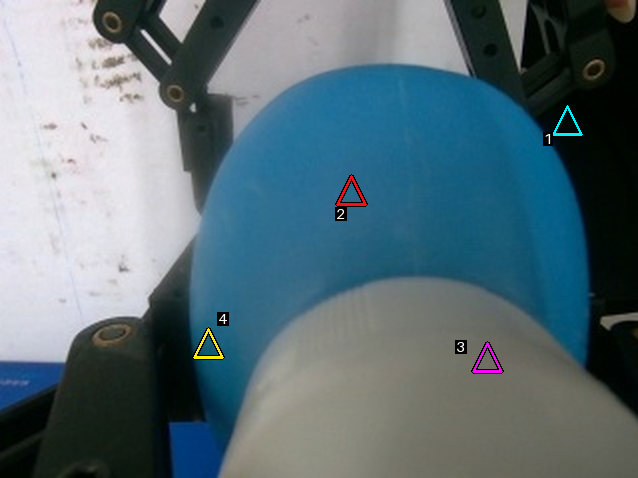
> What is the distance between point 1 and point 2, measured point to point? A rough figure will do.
It's about 35 cm.
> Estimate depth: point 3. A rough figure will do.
The camera is 6 cm from point 3.
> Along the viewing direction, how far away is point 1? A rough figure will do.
36 cm.
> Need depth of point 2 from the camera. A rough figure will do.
Roughly 8 cm from the viewpoint.
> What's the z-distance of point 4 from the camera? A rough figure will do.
About 9 cm from the camera.
